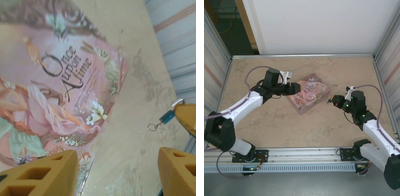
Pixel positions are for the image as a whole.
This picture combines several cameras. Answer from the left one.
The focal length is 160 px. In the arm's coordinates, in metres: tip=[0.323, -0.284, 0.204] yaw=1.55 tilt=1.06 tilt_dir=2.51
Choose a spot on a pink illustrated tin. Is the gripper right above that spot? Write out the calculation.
Pink illustrated tin: pixel (47, 81)
Where the gripper would land: (42, 153)
Offset right in the image ≈ -0.007 m (measured in the arm's xy plane; from this camera angle, the point appears right of the landing spot)
Offset up in the image ≈ 0.080 m
Image right, in the arm's axes = (cos(yaw), sin(yaw)) = (cos(1.55), sin(1.55)) = (0.021, 1.000)
Image up, in the arm's axes = (-sin(yaw), cos(yaw)) = (-1.000, 0.021)
Move = offset right × image right + offset up × image up = -0.007 × (0.021, 1.000) + 0.080 × (-1.000, 0.021) = (-0.080, -0.005) m
New position = tip + move = (0.323, -0.284) + (-0.080, -0.005) = (0.243, -0.289) m
Length of the move = √((-0.080)² + (-0.005)²) = 0.080 m
Lined up (within 0.02 m)? 0.080 ≥ 0.02, so no
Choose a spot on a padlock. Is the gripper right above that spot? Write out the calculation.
Padlock: pixel (167, 117)
Where the gripper would land: (42, 153)
Offset right in the image ≈ 0.172 m
Offset up in the image ≈ 0.057 m
Image right, in the arm's axes = (cos(yaw), sin(yaw)) = (cos(1.55), sin(1.55)) = (0.021, 1.000)
Image up, in the arm's axes = (-sin(yaw), cos(yaw)) = (-1.000, 0.021)
Move = offset right × image right + offset up × image up = 0.172 × (0.021, 1.000) + 0.057 × (-1.000, 0.021) = (-0.053, 0.173) m
New position = tip + move = (0.323, -0.284) + (-0.053, 0.173) = (0.270, -0.111) m
Length of the move = √((-0.053)² + 0.173²) = 0.181 m
Lined up (within 0.02 m)? 0.181 ≥ 0.02, so no
